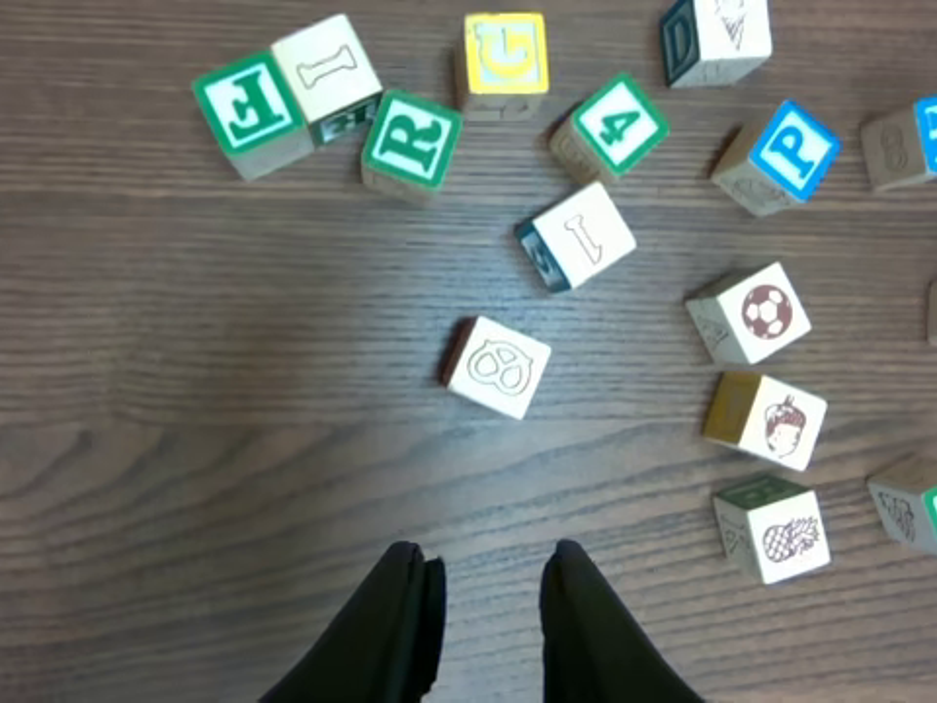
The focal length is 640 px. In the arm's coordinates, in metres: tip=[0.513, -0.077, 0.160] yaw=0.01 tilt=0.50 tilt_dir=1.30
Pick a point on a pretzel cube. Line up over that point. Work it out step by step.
Pretzel cube: pixel (498, 368)
Where the gripper would land: (406, 444)
Gap right in the image: about 0.031 m
Gap up in the image: about 0.032 m
Image right, in the arm's axes = (cos(yaw), sin(yaw)) = (cos(0.01), sin(0.01)) = (1.000, 0.010)
Image up, in the arm's axes = (-sin(yaw), cos(yaw)) = (-0.010, 1.000)
Move = gap right * image right + gap up * image up = 0.031 * (1.000, 0.010) + 0.032 * (-0.010, 1.000) = (0.031, 0.032) m
Target = tip + move = (0.513, -0.077) + (0.031, 0.032) = (0.544, -0.045) m
Distance to move = sqrt(0.031^2 + 0.032^2) = 0.045 m
Lined up already (within 0.02 m)? 0.045 >= 0.02, so no
